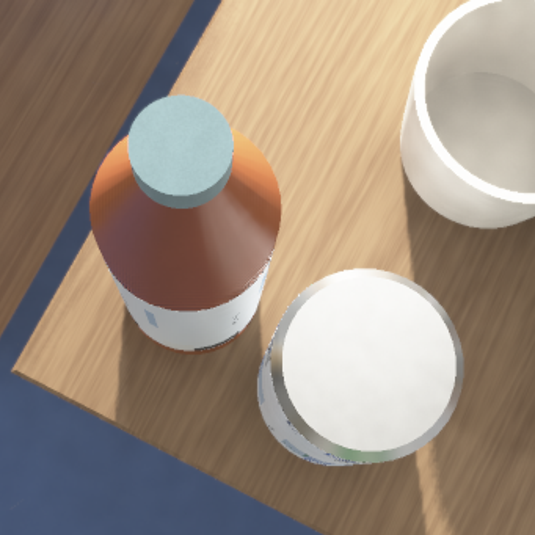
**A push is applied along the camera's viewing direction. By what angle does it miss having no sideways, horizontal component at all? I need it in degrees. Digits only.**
13

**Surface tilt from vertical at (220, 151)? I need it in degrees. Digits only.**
90

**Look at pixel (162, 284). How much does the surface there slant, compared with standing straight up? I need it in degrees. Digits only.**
26

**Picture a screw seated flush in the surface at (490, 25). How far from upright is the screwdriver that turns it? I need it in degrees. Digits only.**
85

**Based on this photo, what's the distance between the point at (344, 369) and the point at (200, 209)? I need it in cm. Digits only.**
9.9

